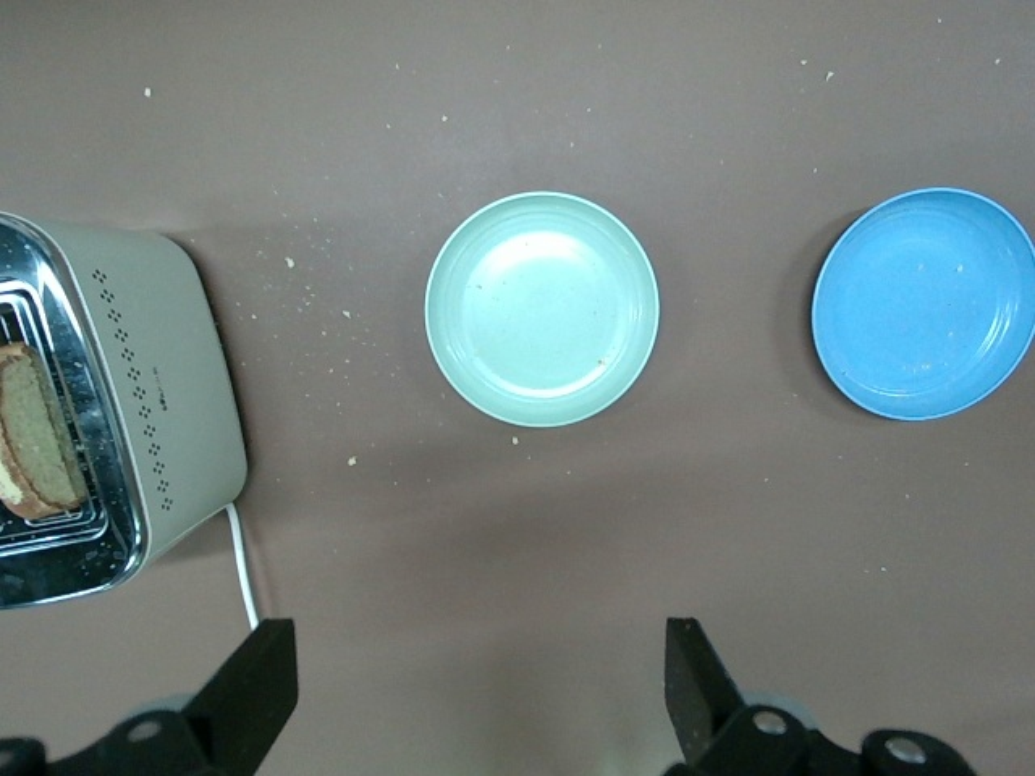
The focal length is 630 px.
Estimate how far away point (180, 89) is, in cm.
51.8
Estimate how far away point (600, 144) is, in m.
0.529
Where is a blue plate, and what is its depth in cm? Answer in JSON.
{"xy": [925, 286], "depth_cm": 54.6}
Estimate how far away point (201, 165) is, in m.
0.528
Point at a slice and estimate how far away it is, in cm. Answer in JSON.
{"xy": [41, 477], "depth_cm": 36.6}
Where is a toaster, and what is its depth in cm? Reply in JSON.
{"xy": [109, 303], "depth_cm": 40.1}
